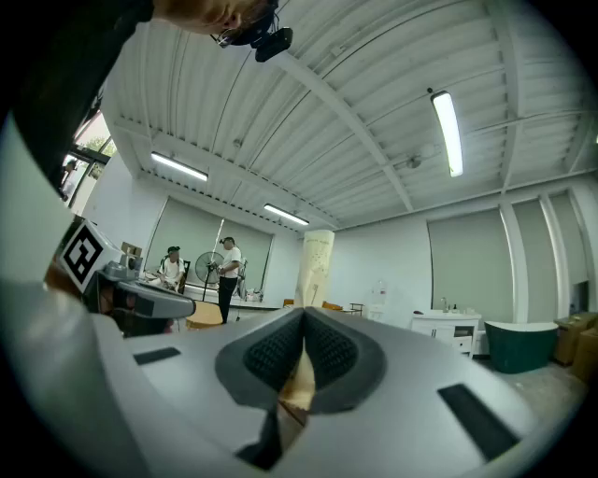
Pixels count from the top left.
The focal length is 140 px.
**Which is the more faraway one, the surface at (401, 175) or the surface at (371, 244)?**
the surface at (371, 244)

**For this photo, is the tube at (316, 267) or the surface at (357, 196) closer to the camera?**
the tube at (316, 267)

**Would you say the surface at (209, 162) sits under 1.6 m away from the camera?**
no

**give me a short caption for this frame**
Gripper view of a bright workshop room

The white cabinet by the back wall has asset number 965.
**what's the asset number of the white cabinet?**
965

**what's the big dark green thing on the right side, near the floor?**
A bathtub

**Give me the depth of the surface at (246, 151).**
2.07 m

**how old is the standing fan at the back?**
Can't tell from the photo

